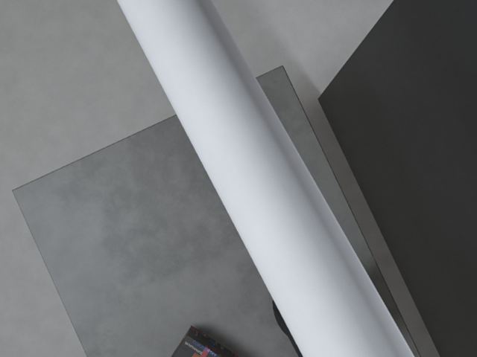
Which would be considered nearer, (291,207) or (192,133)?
(291,207)

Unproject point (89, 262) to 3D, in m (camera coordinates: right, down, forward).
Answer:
(-0.258, 0.145, 0.987)

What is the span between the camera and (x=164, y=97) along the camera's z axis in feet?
6.156

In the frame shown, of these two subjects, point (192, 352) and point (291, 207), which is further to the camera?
point (192, 352)

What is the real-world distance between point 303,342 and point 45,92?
164.6 cm

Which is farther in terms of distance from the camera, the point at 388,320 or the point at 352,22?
the point at 352,22

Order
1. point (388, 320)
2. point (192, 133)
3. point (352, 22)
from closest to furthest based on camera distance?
point (388, 320)
point (192, 133)
point (352, 22)

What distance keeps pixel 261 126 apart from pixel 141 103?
1.468 metres

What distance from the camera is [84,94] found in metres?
1.877

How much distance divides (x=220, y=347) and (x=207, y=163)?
568 mm

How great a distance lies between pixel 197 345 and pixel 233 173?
53.5 centimetres

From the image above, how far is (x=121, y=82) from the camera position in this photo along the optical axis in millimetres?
1879

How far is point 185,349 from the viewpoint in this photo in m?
0.913

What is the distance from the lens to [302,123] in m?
0.995

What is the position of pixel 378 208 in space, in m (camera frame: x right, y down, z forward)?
(0.425, 0.092, 1.741)

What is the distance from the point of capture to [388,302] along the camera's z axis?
0.983 m

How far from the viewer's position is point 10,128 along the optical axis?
1874 mm

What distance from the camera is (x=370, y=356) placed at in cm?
41.3

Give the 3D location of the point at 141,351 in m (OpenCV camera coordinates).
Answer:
(-0.165, 0.297, 0.981)

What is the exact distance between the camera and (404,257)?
66.98 inches

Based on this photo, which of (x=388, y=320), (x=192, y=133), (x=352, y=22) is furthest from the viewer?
(x=352, y=22)

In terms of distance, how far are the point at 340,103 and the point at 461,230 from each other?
0.587 meters

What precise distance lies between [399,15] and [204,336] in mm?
629
